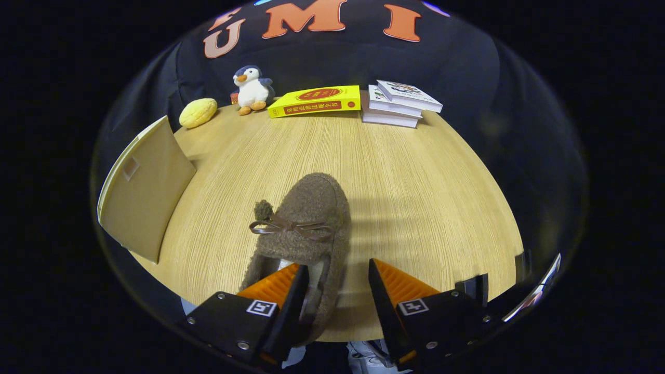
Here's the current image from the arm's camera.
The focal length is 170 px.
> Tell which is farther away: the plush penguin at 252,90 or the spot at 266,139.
the plush penguin at 252,90
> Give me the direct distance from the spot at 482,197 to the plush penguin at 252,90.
0.727 meters
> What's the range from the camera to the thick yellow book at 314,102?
0.377 meters
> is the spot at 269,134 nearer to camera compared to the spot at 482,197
no
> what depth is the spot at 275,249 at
0.123 meters
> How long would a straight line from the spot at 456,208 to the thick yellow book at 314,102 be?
0.421 meters
